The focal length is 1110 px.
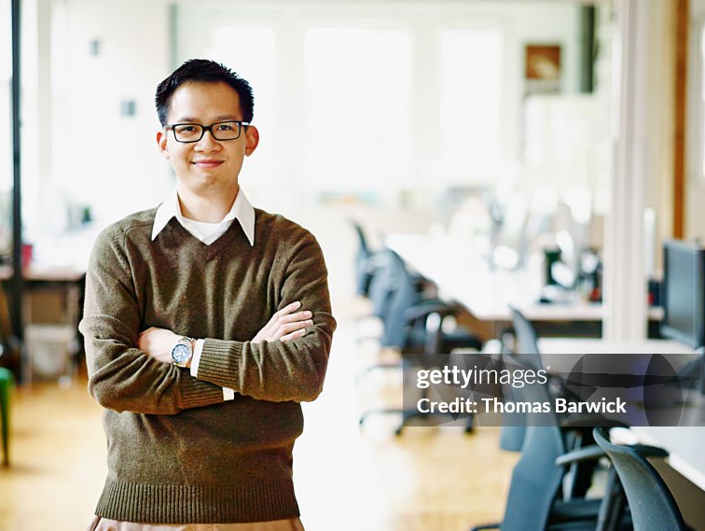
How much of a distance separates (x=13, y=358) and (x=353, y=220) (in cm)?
317

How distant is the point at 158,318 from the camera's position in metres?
1.93

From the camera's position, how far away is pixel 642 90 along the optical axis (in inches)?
180

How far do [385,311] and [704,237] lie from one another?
5.40 meters

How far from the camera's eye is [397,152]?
12456 mm

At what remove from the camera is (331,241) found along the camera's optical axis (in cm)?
1022

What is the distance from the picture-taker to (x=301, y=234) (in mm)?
1973

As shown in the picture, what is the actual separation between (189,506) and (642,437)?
1707 mm

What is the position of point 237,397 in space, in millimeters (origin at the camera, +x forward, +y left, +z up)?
(1906, 198, -226)

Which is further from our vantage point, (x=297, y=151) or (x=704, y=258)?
(x=297, y=151)

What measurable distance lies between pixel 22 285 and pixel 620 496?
464cm

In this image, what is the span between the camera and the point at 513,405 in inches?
142

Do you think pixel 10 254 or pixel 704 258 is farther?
pixel 10 254

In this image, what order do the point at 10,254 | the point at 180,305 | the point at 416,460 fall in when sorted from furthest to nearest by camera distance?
the point at 10,254, the point at 416,460, the point at 180,305

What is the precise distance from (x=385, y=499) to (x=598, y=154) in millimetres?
7686

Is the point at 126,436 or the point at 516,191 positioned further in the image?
the point at 516,191

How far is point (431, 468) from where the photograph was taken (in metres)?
5.40

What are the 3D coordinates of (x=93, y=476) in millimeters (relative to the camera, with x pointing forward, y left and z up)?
(5133, 1203, -980)

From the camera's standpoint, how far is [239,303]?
1915 mm

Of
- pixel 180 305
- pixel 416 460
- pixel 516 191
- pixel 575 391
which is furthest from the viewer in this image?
pixel 516 191

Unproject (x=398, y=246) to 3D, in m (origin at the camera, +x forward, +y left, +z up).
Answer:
(8.83, -0.36, 0.15)

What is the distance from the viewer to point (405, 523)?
4.50m

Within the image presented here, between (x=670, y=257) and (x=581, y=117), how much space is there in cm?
700
